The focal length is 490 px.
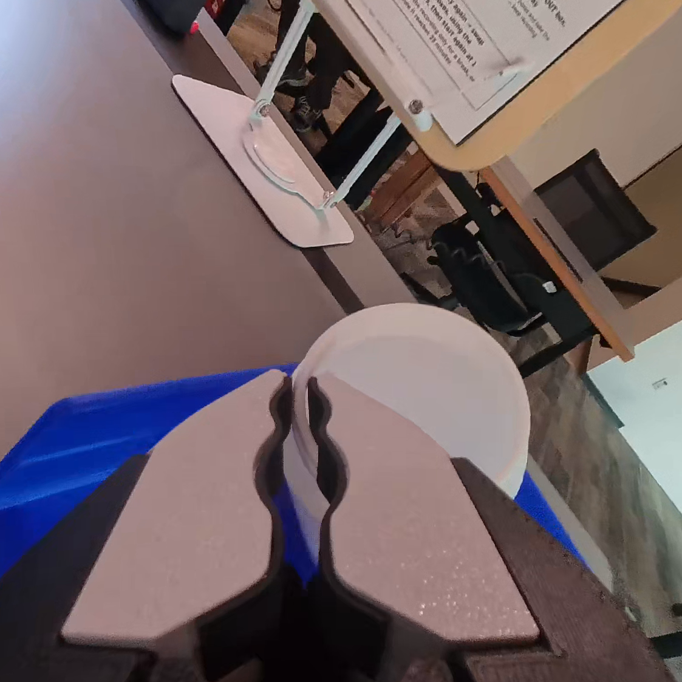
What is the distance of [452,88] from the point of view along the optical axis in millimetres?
471

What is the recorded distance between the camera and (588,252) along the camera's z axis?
228.2cm

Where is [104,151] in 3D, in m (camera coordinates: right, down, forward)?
(-0.185, -0.140, 0.385)

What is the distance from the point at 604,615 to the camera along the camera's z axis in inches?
2.59

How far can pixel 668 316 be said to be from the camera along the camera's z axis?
4.34 m

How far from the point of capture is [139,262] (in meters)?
0.34

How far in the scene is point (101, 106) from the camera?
0.42 meters

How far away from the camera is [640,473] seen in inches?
158.42

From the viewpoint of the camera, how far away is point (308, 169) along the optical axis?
67.3 centimetres

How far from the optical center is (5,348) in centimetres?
23.1
